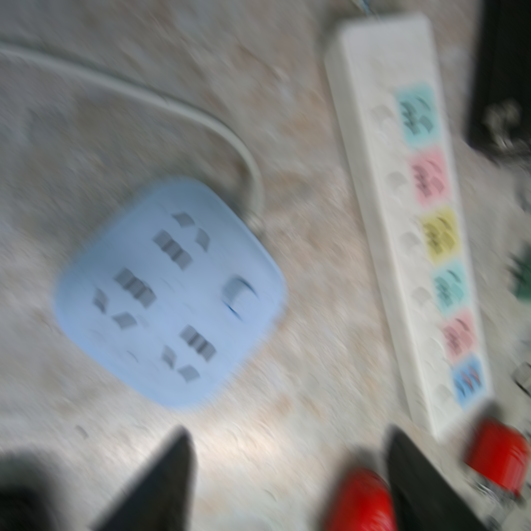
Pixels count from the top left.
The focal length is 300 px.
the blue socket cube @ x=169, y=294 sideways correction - left 6.2 centimetres
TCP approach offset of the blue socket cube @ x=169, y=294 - 7.0 centimetres
